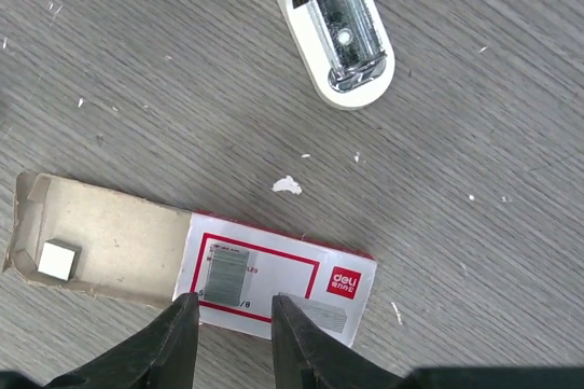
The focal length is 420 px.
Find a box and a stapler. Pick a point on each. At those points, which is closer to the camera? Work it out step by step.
Box: at (149, 253), depth ≈ 16.2 cm
Stapler: at (335, 25), depth ≈ 13.7 cm
Compare the depths: 13.7 < 16.2
Answer: stapler
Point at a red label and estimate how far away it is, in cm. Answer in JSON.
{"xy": [345, 280], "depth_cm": 15.0}
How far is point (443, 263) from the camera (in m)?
0.159
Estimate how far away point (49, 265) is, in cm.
16.3
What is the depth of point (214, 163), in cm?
15.8
